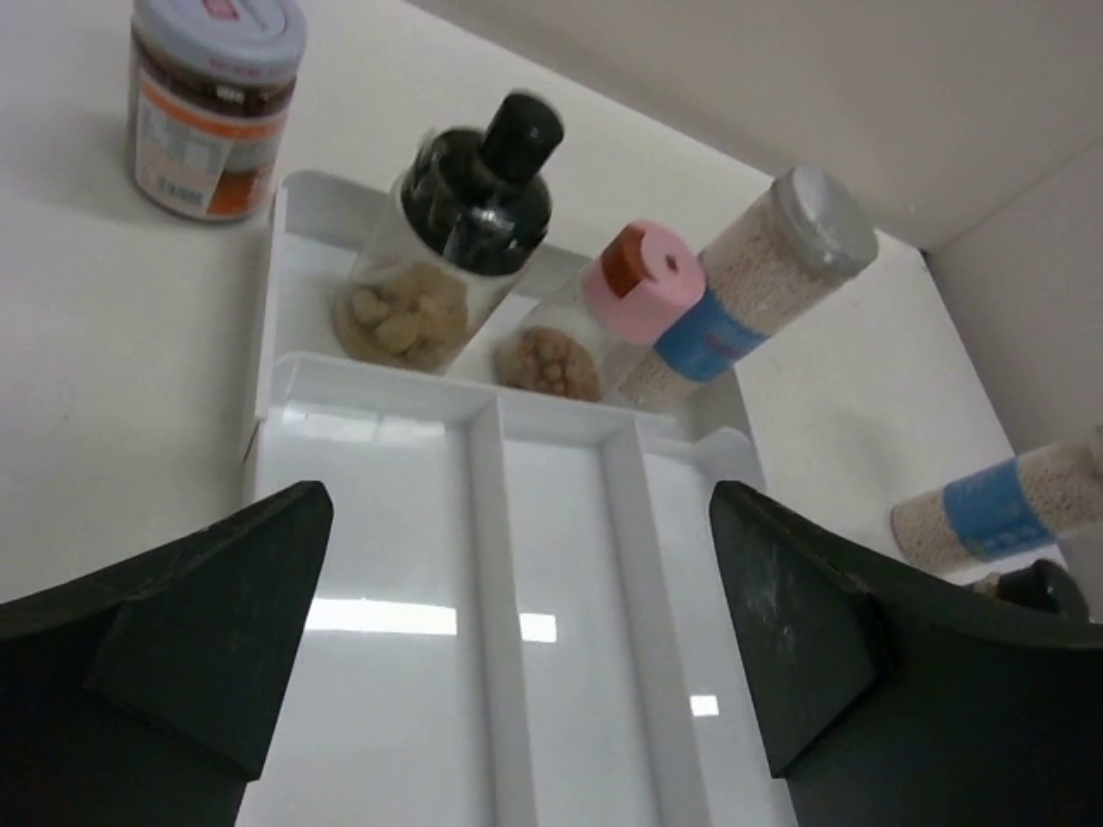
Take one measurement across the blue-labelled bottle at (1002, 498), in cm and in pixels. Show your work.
Real size ≈ 5.6 cm
Opposite edges: (992, 467), (1021, 551)
Size in the image = sqrt((1021 - 992)^2 + (551 - 467)^2) = 89 px
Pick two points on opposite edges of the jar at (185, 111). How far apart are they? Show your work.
Real size ≈ 6.3 cm
Opposite edges: (128, 111), (286, 111)
Size in the image = 286 - 128 = 158 px
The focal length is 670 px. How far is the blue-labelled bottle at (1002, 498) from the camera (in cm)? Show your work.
Depth = focal length * real size / size in the image = 670 * 5.6 / 89 = 42.2 cm
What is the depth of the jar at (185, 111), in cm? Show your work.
Depth = focal length * real size / size in the image = 670 * 6.3 / 158 = 26.7 cm
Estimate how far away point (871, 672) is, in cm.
7.5
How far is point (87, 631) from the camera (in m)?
0.073
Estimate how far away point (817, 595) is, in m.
0.090
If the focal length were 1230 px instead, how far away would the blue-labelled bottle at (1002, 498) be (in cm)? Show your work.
Depth = focal length * real size / size in the image = 1230 * 5.6 / 89 = 77.4 cm
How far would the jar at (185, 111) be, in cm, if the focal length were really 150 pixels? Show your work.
Depth = focal length * real size / size in the image = 150 * 6.3 / 158 = 6.0 cm
